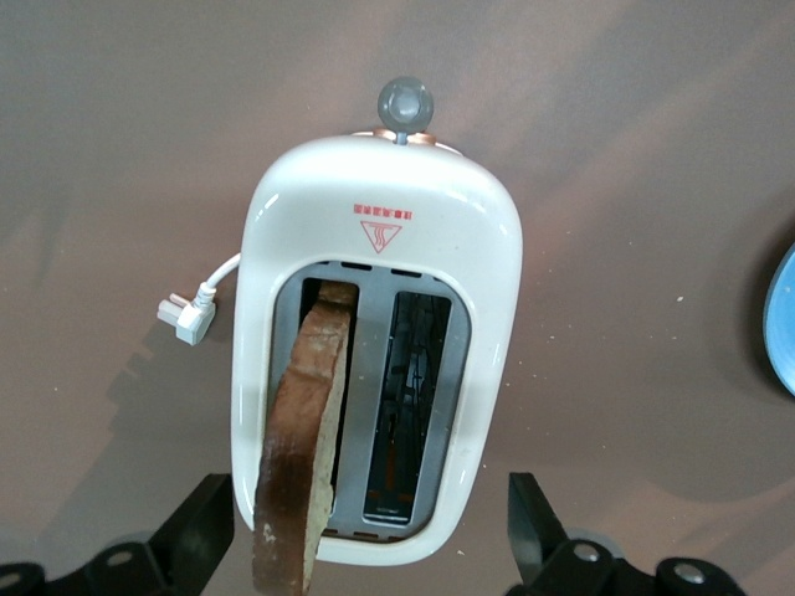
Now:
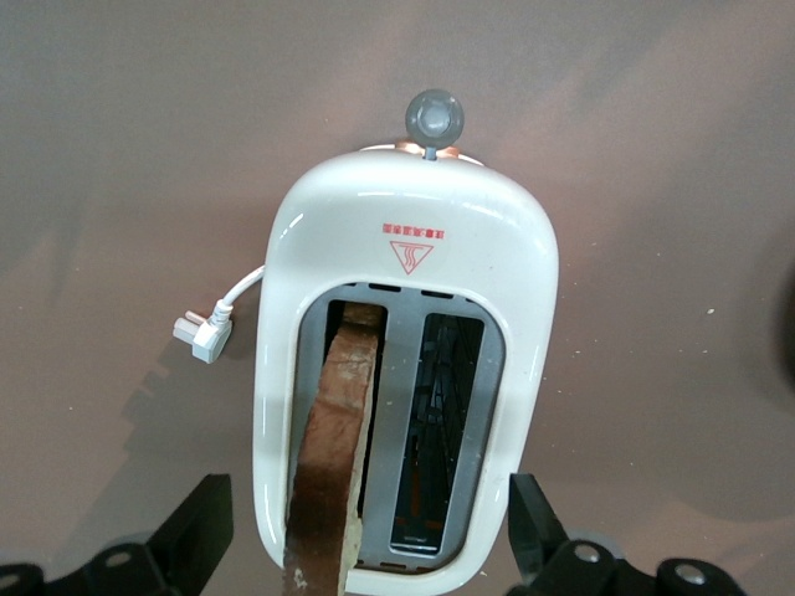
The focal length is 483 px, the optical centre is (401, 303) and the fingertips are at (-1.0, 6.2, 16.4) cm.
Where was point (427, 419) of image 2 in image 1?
[403, 398]
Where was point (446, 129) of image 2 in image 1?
[416, 115]
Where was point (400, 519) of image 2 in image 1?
[374, 492]
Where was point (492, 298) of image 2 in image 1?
[458, 277]
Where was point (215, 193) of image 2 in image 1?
[199, 177]
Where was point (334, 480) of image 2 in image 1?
[301, 441]
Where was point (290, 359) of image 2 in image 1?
[265, 333]
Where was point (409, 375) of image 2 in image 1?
[380, 351]
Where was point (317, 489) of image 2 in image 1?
[285, 449]
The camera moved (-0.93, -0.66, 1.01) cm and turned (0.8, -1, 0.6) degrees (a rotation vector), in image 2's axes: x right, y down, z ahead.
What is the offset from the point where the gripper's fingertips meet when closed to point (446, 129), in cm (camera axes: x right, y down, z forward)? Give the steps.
Match in image 1: (416, 115)
Lens distortion: small
Corrected for the turn = (416, 115) rotated by (-0.8, 1, -0.6) degrees = (422, 122)
Shift in x = 422 - 446 = -24 px
Pixels from centre = 422 - 401 = 21 px
Depth = (focal length * move right - pixels from centre * move ahead) / shift = (483 * (-0.93) - 21 * 1.01) / (-24) = (-449.19 - 21.21) / (-24) = -470.4 / (-24) = 19.6 cm
Right of the camera = (x - centre x) * depth / focal length = (446 - 401) * 19.6 / 483 = 1.8 cm
Down from the camera = (y - centre y) * depth / focal length = (129 - 303) * 19.6 / 483 = -7.1 cm
From the fingertips = (right, down, depth) - fingertips = (1.8, -7.1, 19.6) - (-1.0, 6.2, 16.4) = (2.8, -13.3, 3.2) cm
Between the fingers? no
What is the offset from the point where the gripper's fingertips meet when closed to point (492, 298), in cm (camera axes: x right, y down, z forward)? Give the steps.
Match in image 1: (458, 277)
Lens distortion: small
Corrected for the turn = (458, 277) rotated by (-0.8, 1, -0.6) degrees = (466, 283)
Shift in x = 466 - 492 = -26 px
Pixels from centre = 466 - 401 = 65 px
Depth = (focal length * move right - pixels from centre * move ahead) / shift = (483 * (-0.93) - 65 * 1.01) / (-26) = (-449.19 - 65.65) / (-26) = -514.84 / (-26) = 19.8 cm
Right of the camera = (x - centre x) * depth / focal length = (492 - 401) * 19.8 / 483 = 3.7 cm
Down from the camera = (y - centre y) * depth / focal length = (298 - 303) * 19.8 / 483 = -0.2 cm
From the fingertips = (right, down, depth) - fingertips = (3.7, -0.2, 19.8) - (-1.0, 6.2, 16.4) = (4.7, -6.4, 3.4) cm
Between the fingers? no
